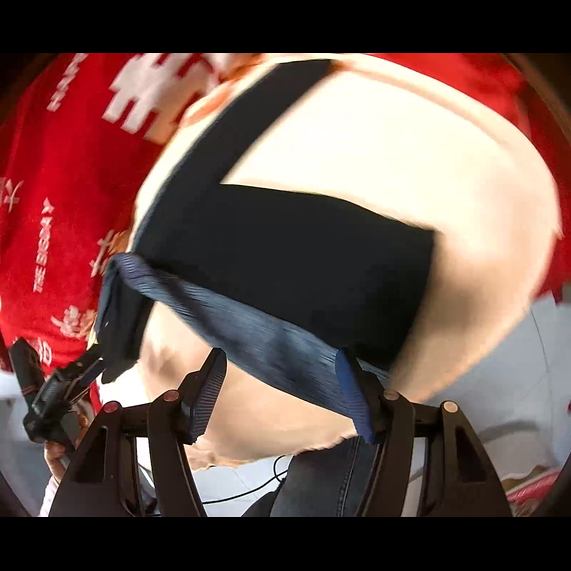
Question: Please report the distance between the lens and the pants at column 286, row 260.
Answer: 7.0 in

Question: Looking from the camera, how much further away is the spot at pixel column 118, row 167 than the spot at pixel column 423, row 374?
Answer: 5.6 in

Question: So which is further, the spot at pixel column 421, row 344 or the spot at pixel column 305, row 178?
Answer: the spot at pixel column 305, row 178

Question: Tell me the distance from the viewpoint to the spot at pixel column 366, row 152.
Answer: 6.1 in

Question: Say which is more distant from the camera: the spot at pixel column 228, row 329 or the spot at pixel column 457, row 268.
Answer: the spot at pixel column 228, row 329

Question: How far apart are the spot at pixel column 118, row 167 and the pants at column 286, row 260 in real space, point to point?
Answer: 15.1 in

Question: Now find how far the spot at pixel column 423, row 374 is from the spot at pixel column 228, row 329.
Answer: 6.7 in

